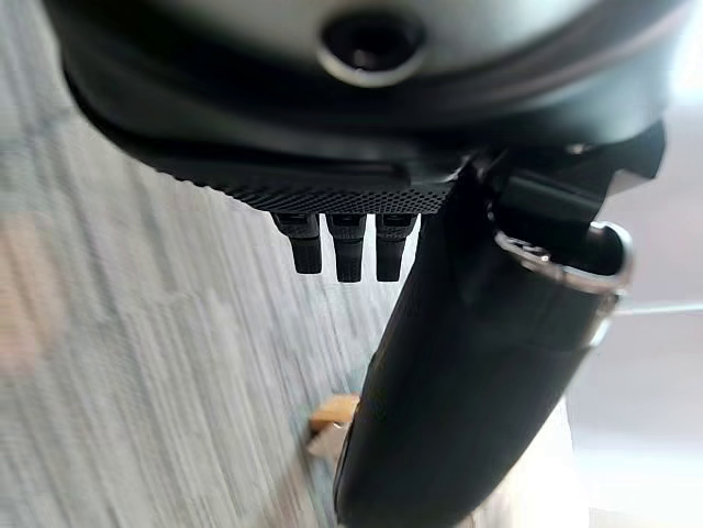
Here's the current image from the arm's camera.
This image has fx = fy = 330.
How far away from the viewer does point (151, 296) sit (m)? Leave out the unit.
0.589
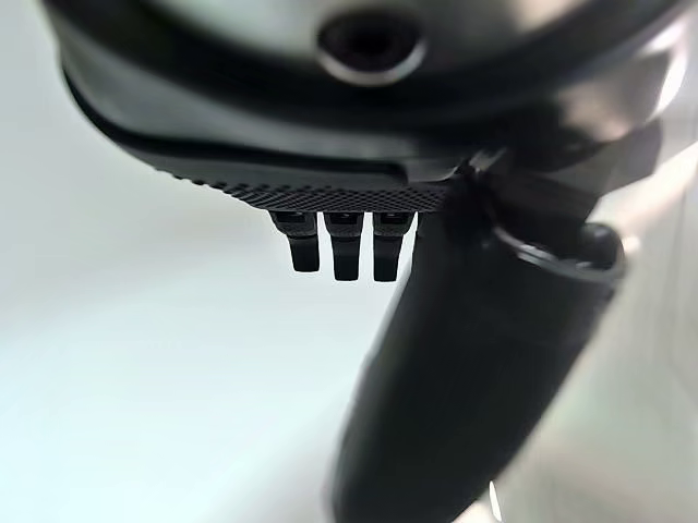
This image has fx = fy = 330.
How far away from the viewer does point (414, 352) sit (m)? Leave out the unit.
0.076
